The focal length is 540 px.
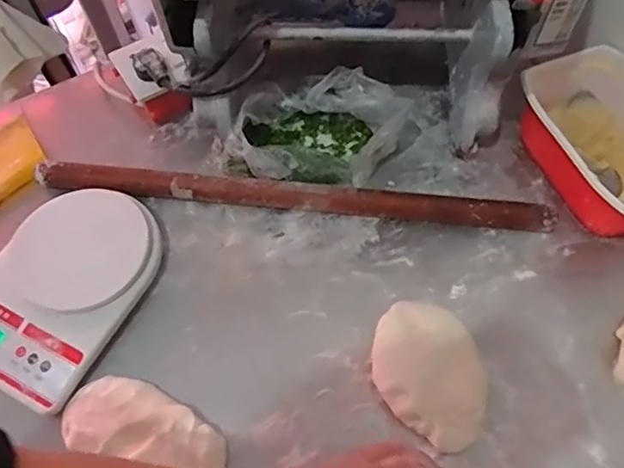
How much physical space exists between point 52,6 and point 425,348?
75.4 centimetres

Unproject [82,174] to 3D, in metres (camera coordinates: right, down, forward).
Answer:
(-0.258, -0.067, 0.602)

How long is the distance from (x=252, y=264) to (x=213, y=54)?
0.222 meters

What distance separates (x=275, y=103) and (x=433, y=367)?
340 millimetres

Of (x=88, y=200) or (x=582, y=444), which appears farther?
(x=88, y=200)

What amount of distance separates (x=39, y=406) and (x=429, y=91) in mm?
557

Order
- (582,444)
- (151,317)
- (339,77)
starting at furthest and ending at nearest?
(339,77)
(151,317)
(582,444)

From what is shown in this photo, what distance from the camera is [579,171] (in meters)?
0.541

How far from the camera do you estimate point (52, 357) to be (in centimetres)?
50.3

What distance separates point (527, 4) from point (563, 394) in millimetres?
345

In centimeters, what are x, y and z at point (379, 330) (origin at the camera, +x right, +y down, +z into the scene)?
(6.5, 9.4, 52.0)

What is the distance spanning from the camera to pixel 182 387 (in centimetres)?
51.3

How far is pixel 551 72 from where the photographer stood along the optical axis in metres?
0.600

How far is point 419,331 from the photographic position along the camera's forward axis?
509 millimetres

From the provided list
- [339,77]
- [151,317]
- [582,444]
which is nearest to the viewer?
[582,444]

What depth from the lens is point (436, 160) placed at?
0.630 m

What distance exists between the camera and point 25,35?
2.499 ft

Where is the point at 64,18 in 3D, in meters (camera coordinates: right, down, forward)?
(-0.813, -0.709, 1.761)

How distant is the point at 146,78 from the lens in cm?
62.2

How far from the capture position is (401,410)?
47.8 centimetres

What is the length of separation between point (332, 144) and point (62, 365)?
371 mm
